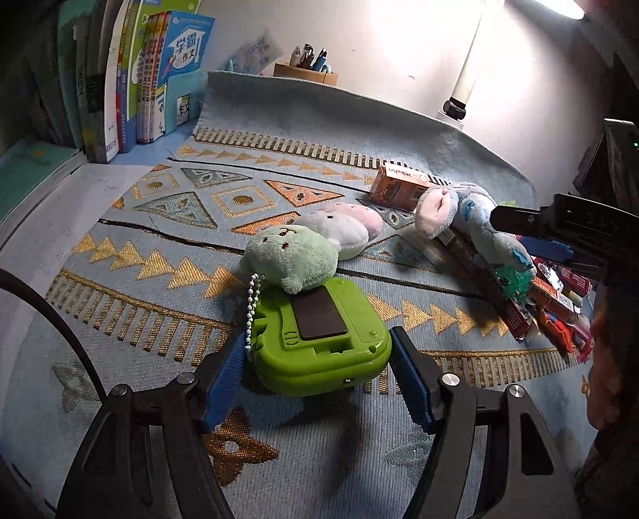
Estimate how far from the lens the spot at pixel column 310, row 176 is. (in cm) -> Roughly 27.1 cm from the viewpoint.
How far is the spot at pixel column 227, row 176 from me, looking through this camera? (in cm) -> The depth is 23.4 cm.
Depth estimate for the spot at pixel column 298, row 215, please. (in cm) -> Approximately 21.5 cm.
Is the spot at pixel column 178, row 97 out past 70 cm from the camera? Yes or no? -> no
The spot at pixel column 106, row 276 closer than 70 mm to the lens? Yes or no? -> no
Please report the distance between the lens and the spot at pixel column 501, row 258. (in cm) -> The spot at pixel column 501, row 258 sits about 15.7 cm away.
